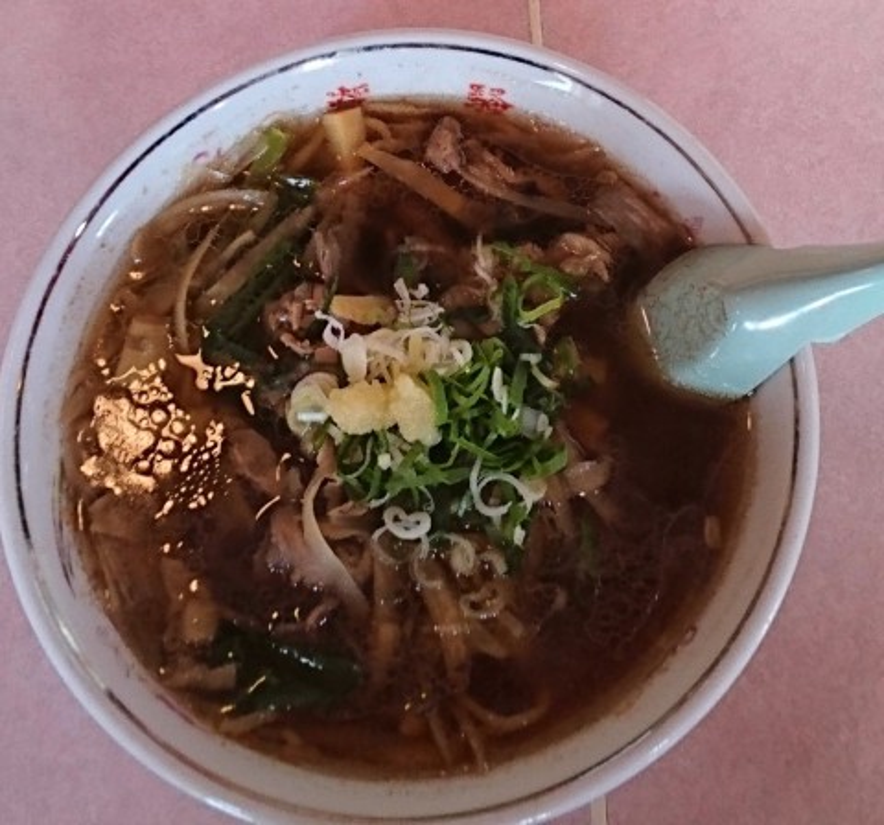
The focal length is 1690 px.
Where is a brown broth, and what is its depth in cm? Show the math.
Position in the image: (597, 579)
Opposite edges: (89, 562), (746, 446)
Size in pixels = √((746 − 89)² + (562 − 446)²) = 667 px
Physical size ≈ 16.0 cm
Depth = focal length × physical size / size in pixels = 1690 × 16.0 / 667 = 40.5 cm
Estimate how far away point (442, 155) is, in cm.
43.1
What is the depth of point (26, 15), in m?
0.46
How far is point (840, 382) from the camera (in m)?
0.44
